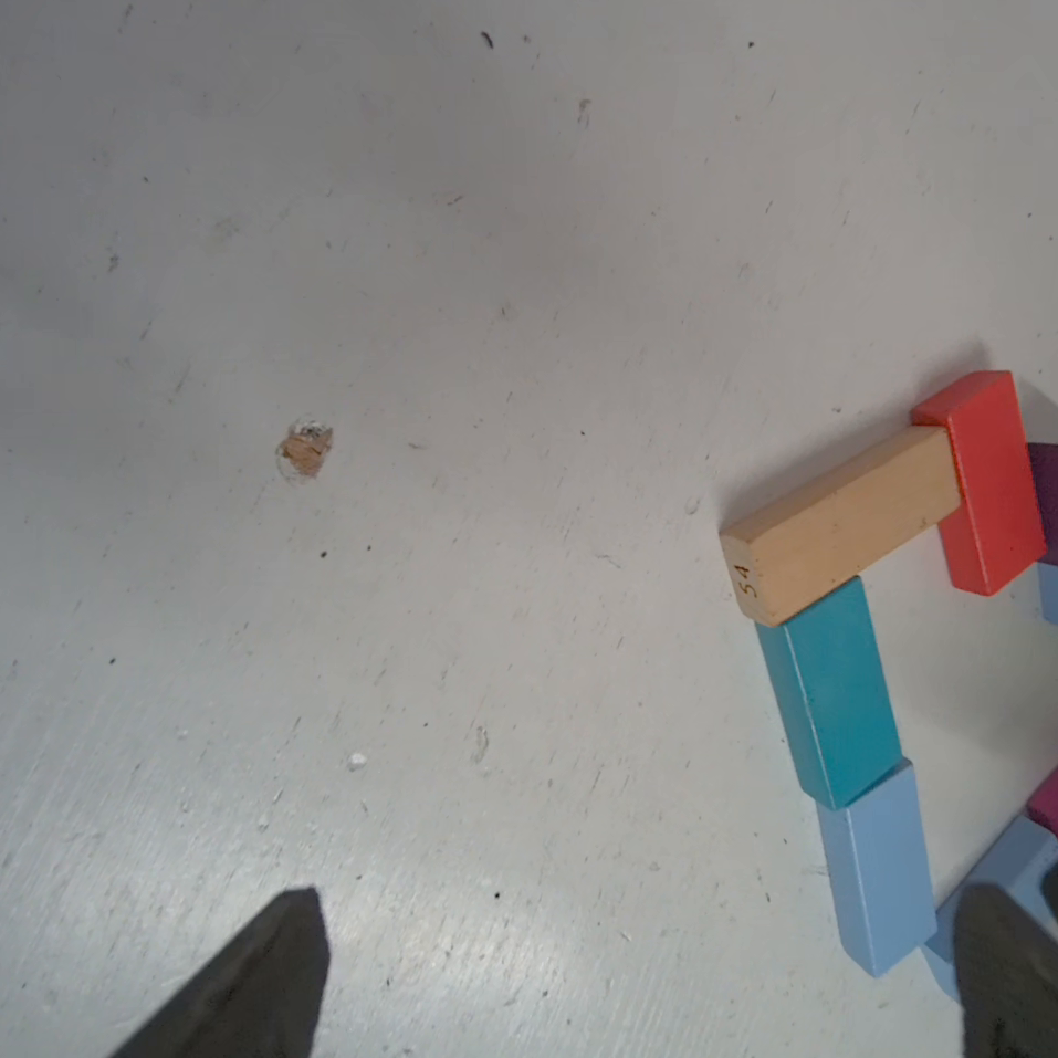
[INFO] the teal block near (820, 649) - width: 3.4cm.
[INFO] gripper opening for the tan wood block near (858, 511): 2.9cm.
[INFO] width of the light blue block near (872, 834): 3.3cm.
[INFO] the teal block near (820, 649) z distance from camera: 21.2cm.
